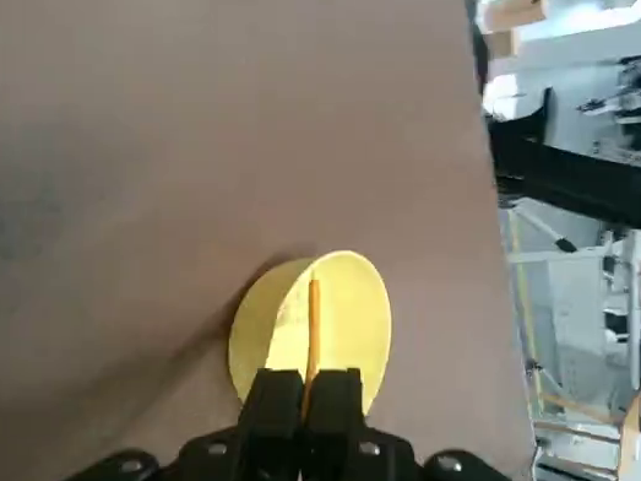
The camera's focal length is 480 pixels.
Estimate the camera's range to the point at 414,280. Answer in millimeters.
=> It's about 445 mm away.
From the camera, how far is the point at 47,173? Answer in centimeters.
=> Roughly 20.0 cm.
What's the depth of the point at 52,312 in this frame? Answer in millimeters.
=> Close to 203 mm.
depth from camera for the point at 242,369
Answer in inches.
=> That's 10.3 in.
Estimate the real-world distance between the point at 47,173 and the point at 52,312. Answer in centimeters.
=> ~5.8 cm
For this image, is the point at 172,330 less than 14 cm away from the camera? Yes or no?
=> No.
